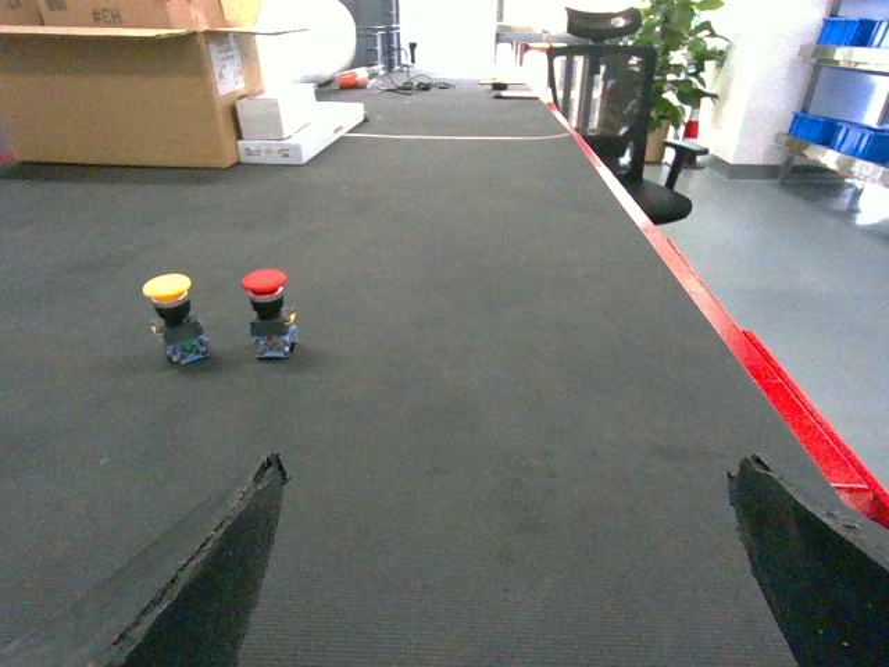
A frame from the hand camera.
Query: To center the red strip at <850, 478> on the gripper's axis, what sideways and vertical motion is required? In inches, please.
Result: right: 11.0 inches / down: 8.5 inches
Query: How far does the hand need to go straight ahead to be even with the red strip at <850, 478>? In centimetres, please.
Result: 22.8 centimetres
